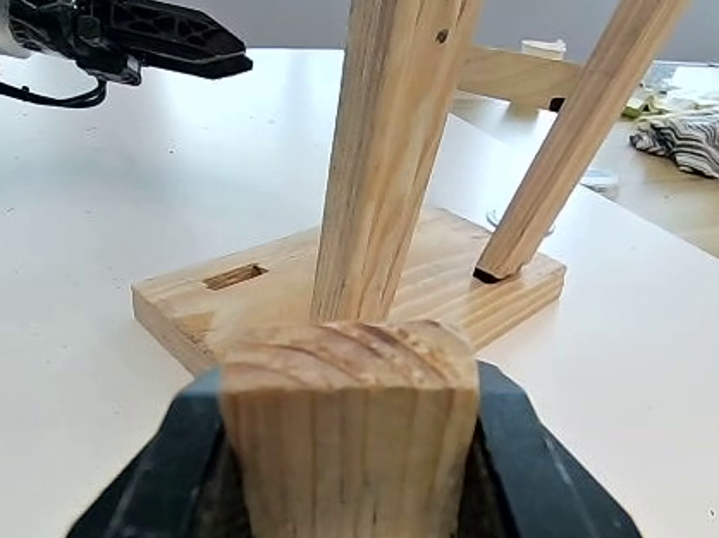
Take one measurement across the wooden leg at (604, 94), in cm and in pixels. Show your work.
True size ≈ 2.4 cm
Opposite edges: (579, 81), (623, 105)
Size in pixels = √((623 - 579)² + (105 - 81)²) = 50 px
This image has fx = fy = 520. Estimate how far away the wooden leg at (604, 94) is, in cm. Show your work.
Distance from the camera = focal length · true size / size in pixels = 520 · 2.4 / 50 = 25.0 cm
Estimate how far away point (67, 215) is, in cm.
35.6
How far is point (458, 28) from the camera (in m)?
0.14
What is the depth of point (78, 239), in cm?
33.4
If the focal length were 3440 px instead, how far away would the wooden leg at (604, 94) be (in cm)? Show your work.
Distance from the camera = focal length · true size / size in pixels = 3440 · 2.4 / 50 = 165.1 cm
